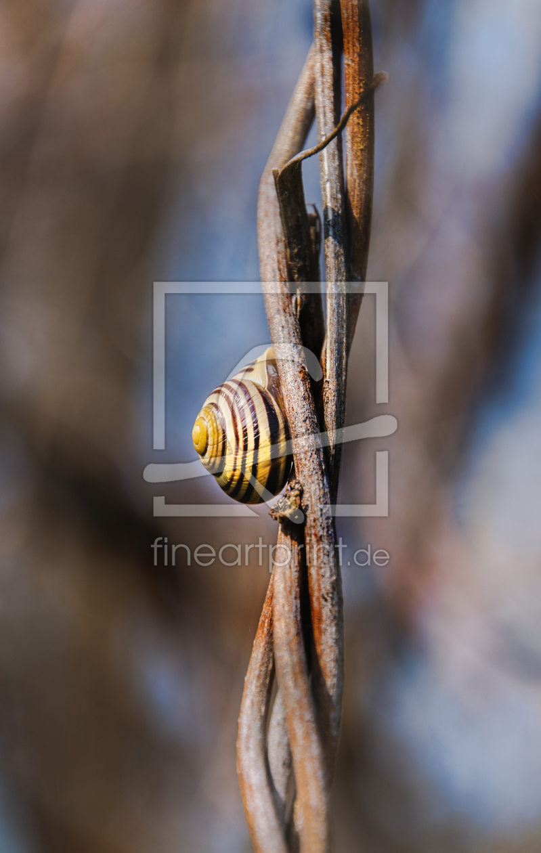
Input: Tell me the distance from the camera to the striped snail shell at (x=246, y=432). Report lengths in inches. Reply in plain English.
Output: Measured from the camera, the striped snail shell at (x=246, y=432) is 2.5 inches away.
